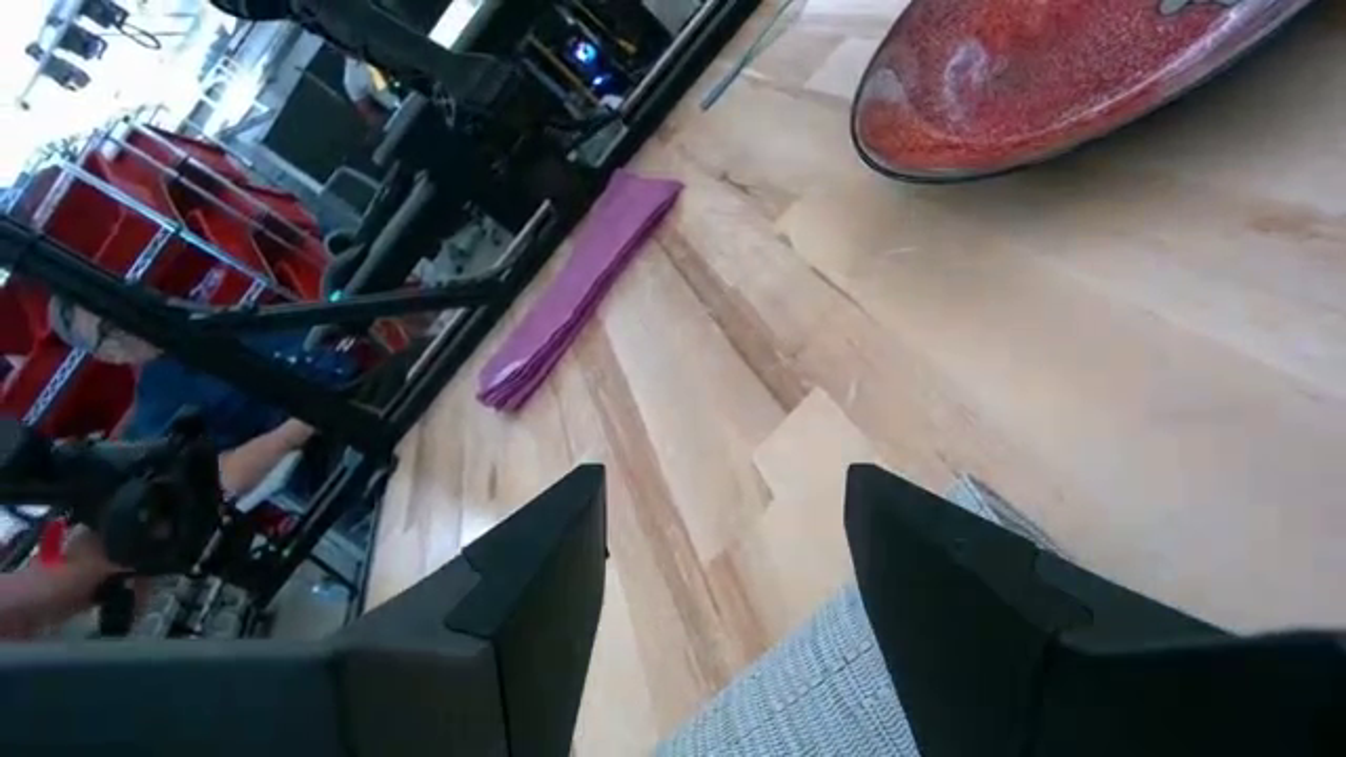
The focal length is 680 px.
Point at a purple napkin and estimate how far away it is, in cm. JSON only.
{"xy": [627, 211], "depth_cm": 60.2}
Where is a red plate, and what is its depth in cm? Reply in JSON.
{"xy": [1002, 80], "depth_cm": 30.3}
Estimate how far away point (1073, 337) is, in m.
0.22
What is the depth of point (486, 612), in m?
0.06
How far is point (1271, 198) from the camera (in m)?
0.20
